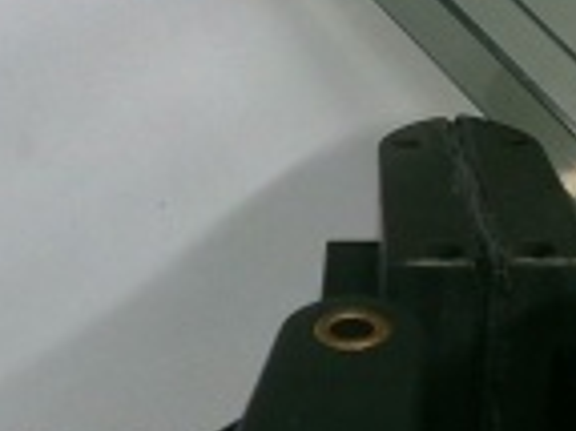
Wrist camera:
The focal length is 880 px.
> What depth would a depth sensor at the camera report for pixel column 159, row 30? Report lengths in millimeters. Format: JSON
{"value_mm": 118}
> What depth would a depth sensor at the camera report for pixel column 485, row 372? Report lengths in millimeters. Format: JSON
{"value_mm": 83}
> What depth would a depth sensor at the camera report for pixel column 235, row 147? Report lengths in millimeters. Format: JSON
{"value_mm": 114}
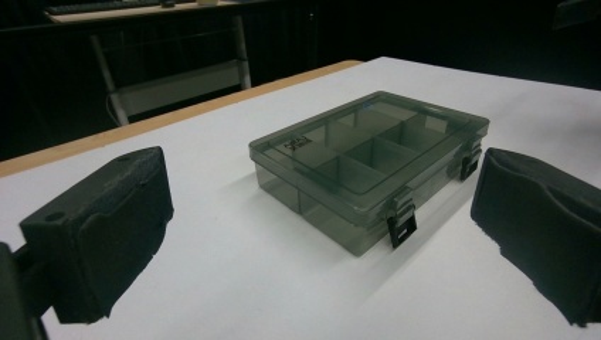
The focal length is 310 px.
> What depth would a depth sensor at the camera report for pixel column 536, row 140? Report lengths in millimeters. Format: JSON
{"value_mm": 358}
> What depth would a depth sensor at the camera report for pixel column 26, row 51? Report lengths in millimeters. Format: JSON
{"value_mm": 1220}
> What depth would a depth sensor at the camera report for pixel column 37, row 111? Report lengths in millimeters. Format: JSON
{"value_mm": 1318}
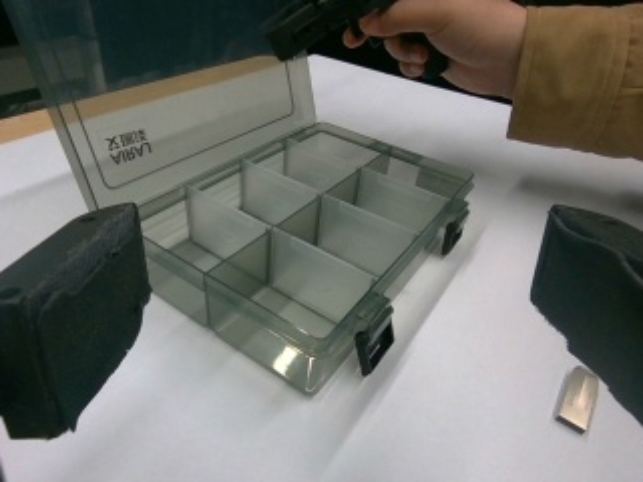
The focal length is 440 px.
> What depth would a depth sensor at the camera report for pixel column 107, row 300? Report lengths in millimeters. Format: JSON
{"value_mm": 76}
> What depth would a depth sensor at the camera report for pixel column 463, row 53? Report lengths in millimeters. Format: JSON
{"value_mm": 340}
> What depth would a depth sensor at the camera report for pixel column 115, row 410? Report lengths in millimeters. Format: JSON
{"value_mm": 181}
